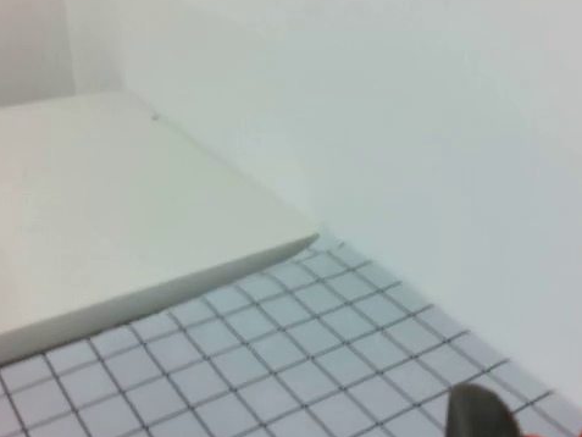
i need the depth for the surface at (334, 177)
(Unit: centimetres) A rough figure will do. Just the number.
72

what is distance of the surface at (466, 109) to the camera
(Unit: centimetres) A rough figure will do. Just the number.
56

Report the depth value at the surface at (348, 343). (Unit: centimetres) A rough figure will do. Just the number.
62

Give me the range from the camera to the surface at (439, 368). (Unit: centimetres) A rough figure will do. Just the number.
60

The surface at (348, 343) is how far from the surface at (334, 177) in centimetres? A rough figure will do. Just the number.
18

